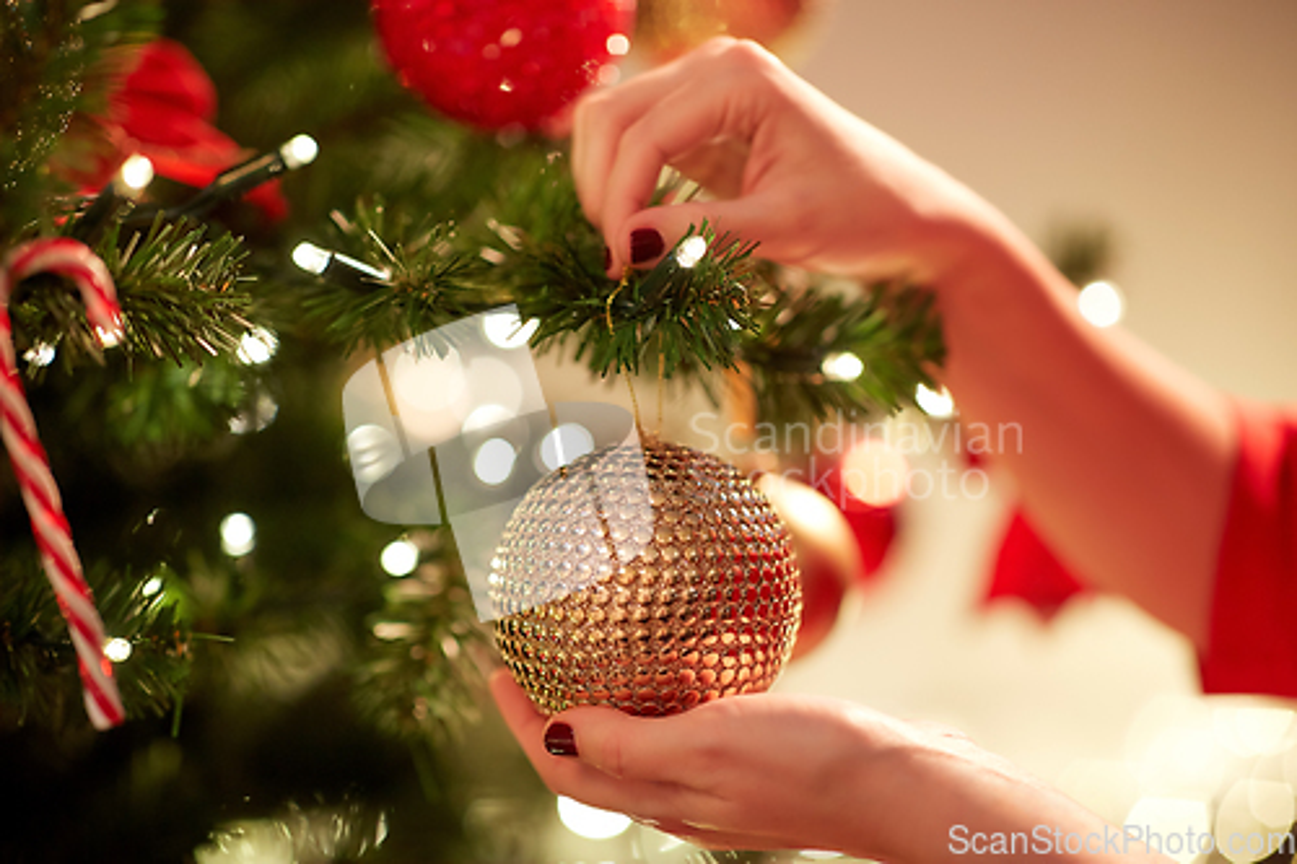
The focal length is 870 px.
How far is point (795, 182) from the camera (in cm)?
28.6
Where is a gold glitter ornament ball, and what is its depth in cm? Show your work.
Position in the image: (644, 585)
Edge pixels: (491, 595), (797, 574)
Size in the image = √((797 - 491)² + (595 - 574)²) = 307 px
True size ≈ 8.0 cm
Depth = focal length × true size / size in the image = 870 × 8.0 / 307 = 22.7 cm
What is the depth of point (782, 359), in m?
0.281
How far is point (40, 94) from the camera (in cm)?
21.2
